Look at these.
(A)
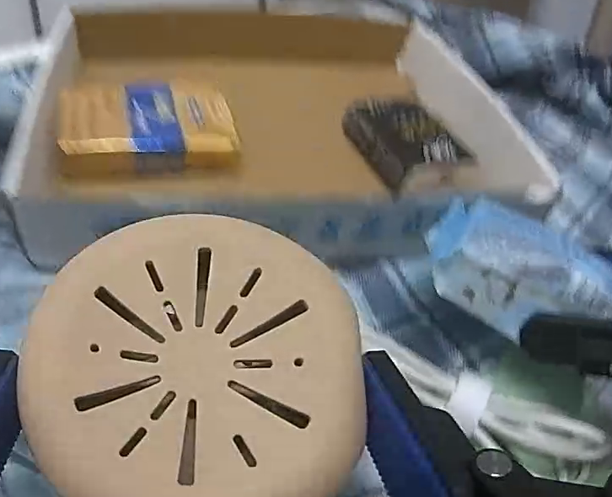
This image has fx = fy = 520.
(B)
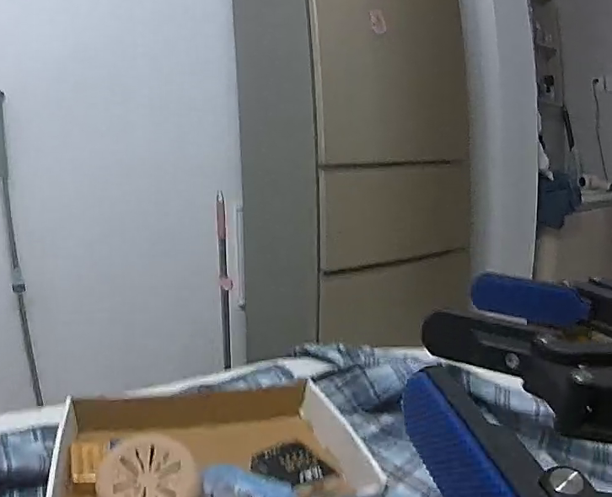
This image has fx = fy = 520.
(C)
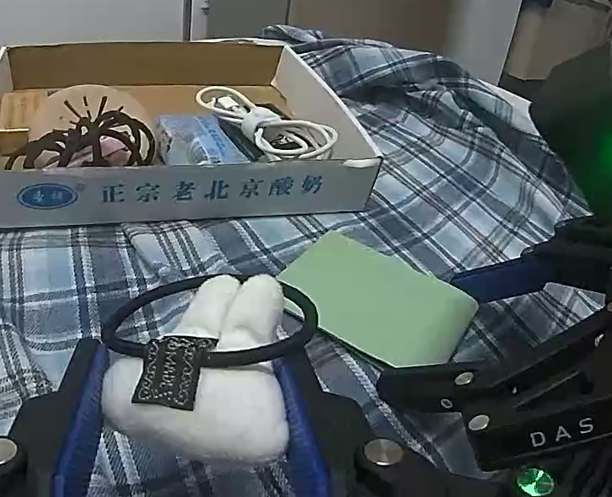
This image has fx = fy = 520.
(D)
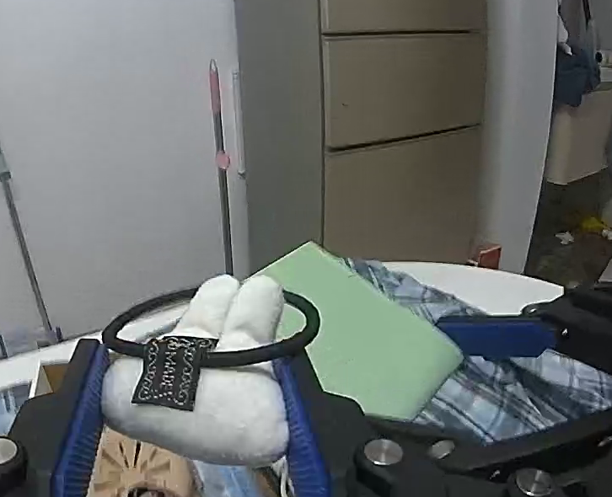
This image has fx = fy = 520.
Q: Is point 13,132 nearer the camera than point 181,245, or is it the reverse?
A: It looks like point 13,132 is nearer.
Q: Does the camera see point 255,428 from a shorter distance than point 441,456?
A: yes
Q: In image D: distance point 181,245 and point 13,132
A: The distance is about 0.626 m.
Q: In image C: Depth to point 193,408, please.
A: Estimated at 0.102 m.
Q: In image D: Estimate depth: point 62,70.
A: Around 1.188 m.
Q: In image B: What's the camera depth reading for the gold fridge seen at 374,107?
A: I'd estimate 1.240 m.
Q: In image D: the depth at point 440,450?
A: Estimated at 0.145 m.
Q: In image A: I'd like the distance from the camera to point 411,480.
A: Maybe 0.088 m.
